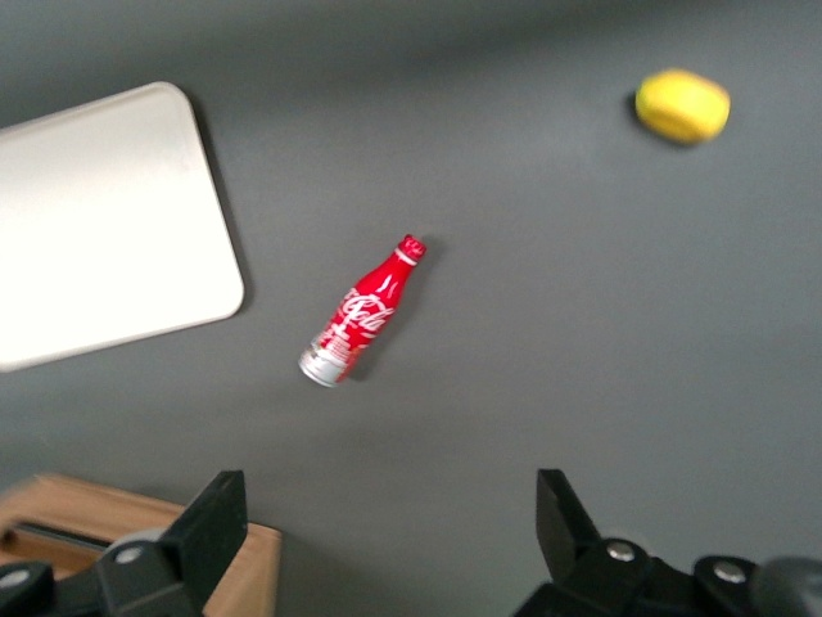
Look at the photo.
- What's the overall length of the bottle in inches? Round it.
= 7
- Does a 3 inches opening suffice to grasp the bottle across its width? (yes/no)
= yes
